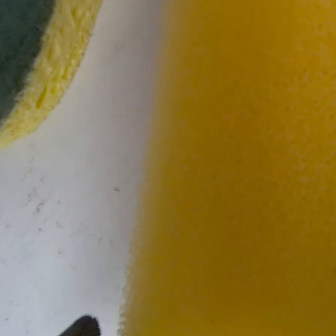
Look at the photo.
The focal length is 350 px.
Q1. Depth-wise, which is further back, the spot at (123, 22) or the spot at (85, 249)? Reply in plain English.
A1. The spot at (85, 249), it's more distant.

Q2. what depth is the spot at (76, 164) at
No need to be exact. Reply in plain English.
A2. Approximately 13 cm.

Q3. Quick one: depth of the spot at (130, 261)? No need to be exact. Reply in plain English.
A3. Roughly 13 cm from the viewpoint.

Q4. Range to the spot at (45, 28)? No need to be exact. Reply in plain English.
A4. 10 cm from the camera.

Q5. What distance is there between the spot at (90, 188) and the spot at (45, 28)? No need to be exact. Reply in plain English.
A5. They're about 5 cm apart.

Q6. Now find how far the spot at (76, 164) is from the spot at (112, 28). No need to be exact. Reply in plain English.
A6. I'd say 4 cm.

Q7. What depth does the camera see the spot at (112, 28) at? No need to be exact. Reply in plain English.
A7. I'd estimate 11 cm.

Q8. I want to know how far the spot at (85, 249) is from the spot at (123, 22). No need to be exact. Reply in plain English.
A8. Somewhere around 7 cm.

